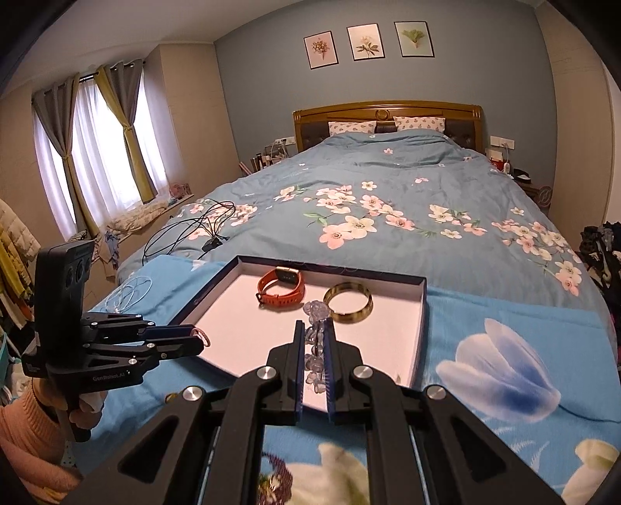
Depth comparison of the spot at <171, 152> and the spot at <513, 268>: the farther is the spot at <171, 152>.
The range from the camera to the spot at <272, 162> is 236 cm.
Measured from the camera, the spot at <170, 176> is 227 cm away.
